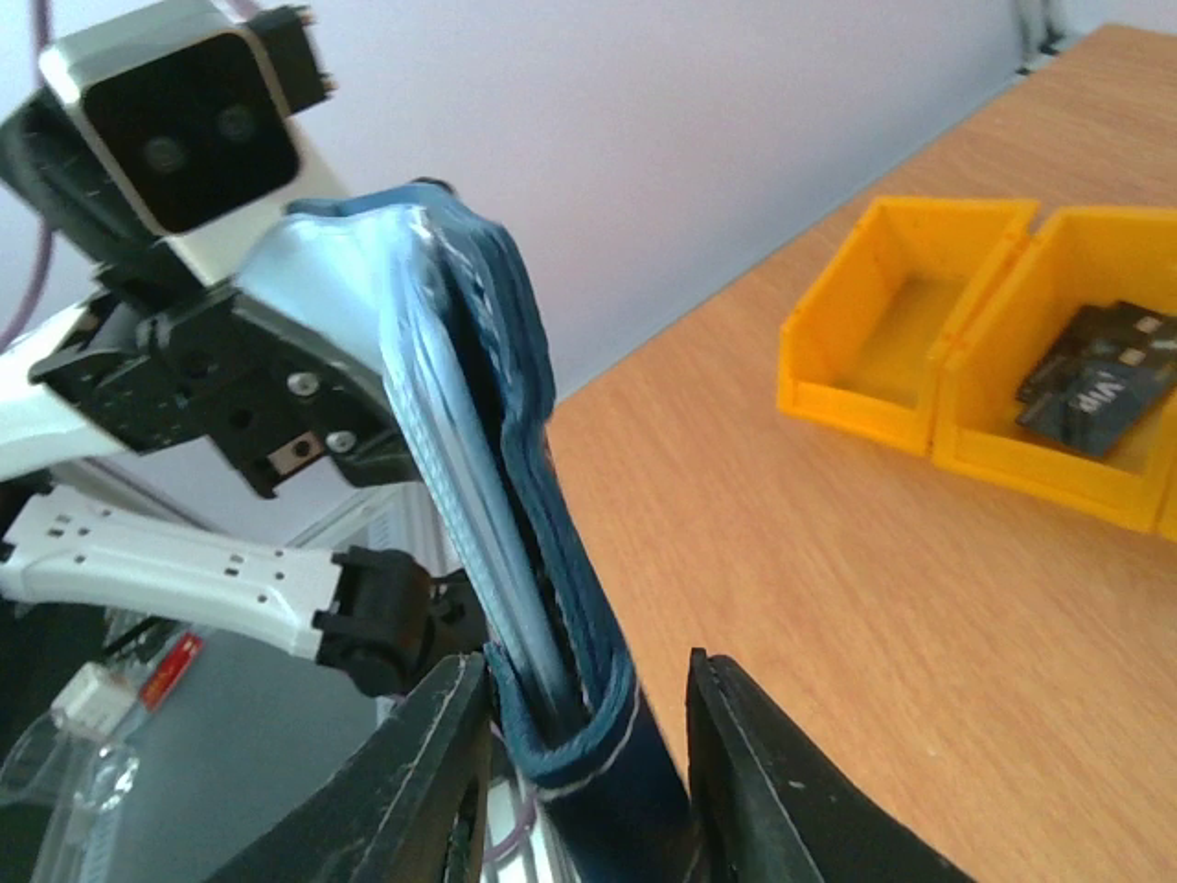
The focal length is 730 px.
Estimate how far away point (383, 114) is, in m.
0.609
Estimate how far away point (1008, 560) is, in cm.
42.2
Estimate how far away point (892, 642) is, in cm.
42.9
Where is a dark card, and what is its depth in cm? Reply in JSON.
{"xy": [1104, 378], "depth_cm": 44.6}
